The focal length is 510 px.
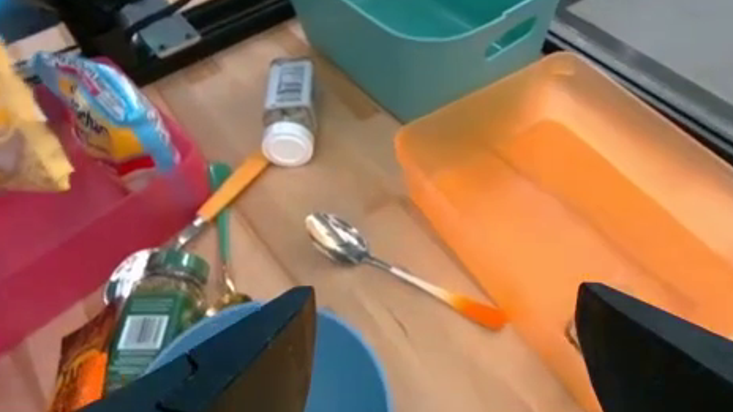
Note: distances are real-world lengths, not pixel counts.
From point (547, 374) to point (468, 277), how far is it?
92 millimetres

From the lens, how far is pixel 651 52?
71.55 inches

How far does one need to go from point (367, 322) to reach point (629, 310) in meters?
0.30

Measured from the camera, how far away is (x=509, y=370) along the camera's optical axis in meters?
0.34

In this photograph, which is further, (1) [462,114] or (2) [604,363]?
(1) [462,114]

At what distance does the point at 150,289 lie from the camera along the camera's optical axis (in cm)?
36.9

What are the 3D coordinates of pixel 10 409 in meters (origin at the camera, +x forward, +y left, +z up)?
(0.374, 0.248, -0.143)

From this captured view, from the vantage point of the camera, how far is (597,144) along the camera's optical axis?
1.476ft

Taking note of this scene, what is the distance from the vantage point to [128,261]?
0.41 m

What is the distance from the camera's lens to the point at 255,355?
0.08m

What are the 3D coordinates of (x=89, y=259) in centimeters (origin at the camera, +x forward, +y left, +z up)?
(40.2, 20.7, -4.1)

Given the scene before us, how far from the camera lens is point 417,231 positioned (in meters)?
0.42

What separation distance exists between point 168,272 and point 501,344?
243 mm

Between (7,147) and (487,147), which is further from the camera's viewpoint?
(487,147)

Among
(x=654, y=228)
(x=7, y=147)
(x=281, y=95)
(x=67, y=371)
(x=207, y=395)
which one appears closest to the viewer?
(x=207, y=395)

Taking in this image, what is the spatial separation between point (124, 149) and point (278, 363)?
0.36 meters

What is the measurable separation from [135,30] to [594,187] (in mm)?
468

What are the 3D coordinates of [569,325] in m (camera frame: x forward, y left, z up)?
(0.351, -0.144, -0.085)

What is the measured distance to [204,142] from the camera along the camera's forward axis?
0.52 m

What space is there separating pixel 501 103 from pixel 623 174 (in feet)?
0.40

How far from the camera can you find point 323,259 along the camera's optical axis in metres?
0.42

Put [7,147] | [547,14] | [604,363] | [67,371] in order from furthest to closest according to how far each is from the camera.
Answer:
[547,14], [67,371], [7,147], [604,363]

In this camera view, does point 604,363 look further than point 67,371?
No
